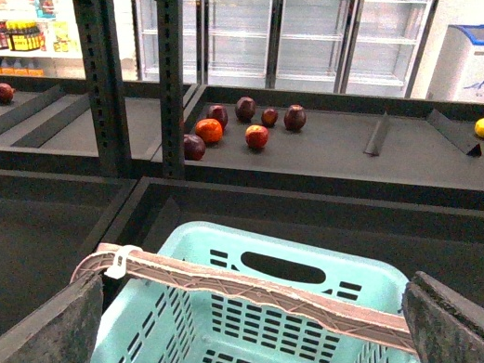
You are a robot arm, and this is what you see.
What advance is still needed to bring the fingertips level with the basket located at [179, 355]? 24.0 cm
State the lateral offset of the basket located at [179, 355] with respect to the gripper tips. left: 5.8 cm
need the TCP aimed at the basket located at [179, 355], camera frame up or down? down
